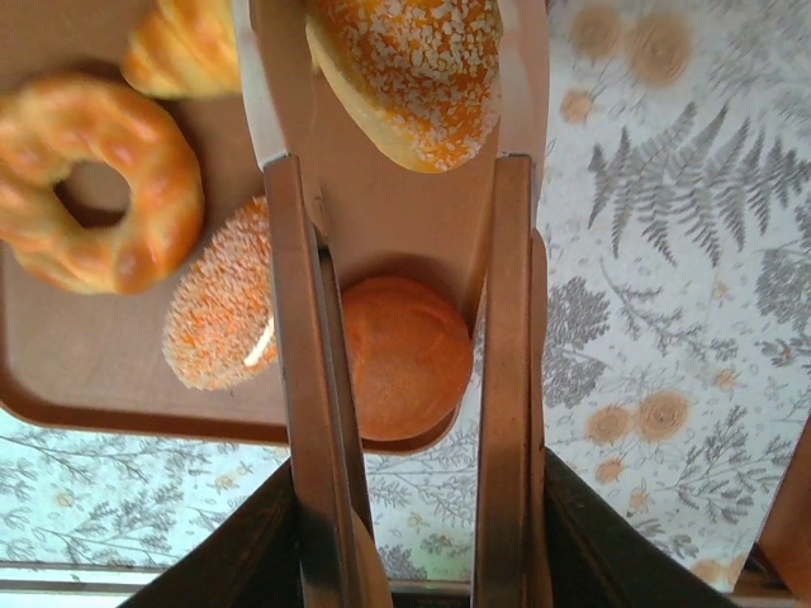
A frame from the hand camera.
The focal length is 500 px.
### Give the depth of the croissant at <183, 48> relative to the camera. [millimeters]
Roughly 213 millimetres.

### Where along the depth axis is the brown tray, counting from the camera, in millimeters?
Roughly 277 millimetres.

